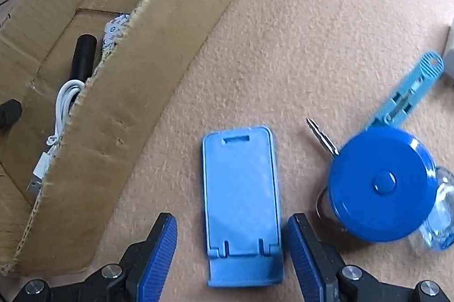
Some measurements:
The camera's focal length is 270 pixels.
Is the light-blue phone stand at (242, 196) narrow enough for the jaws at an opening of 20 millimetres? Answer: No
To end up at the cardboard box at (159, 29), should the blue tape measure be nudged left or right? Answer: Left
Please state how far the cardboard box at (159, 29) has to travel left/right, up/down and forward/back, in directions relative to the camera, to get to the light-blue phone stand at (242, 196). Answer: Right 37 millimetres, down 76 millimetres and forward 18 millimetres
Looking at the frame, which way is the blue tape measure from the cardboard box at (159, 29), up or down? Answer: Down
